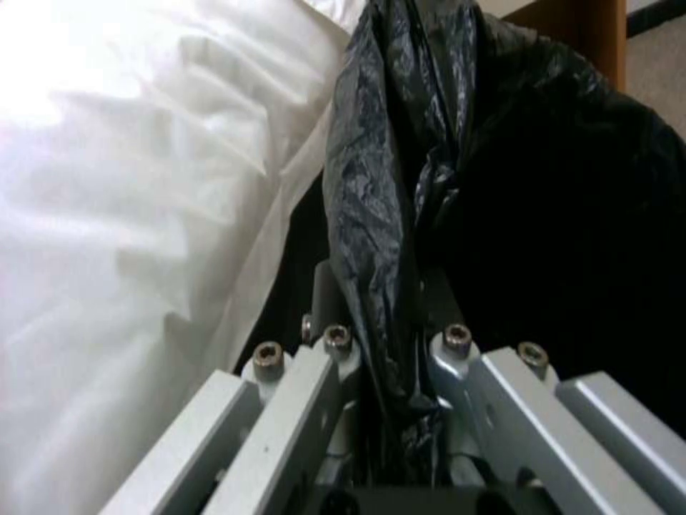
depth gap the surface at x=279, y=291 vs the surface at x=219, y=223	6.0 inches
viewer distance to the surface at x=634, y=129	6.9 inches
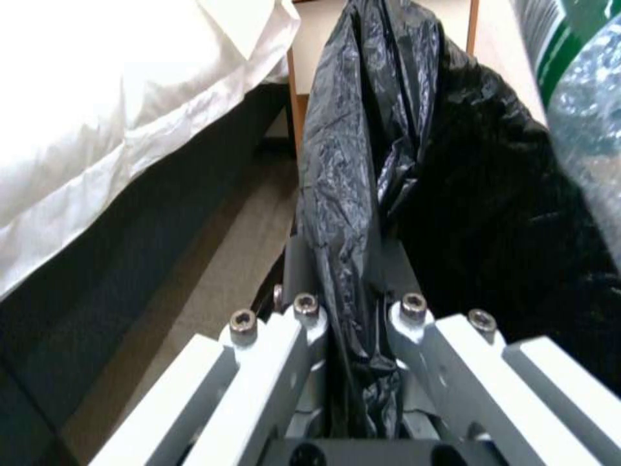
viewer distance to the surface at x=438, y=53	5.5 inches
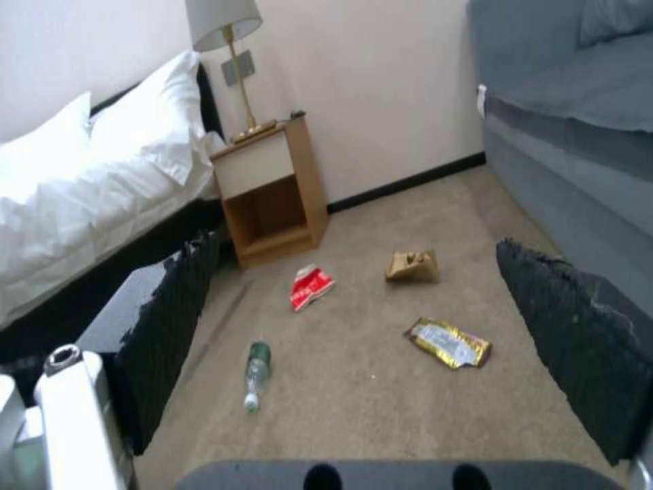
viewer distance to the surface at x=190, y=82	67.8 inches
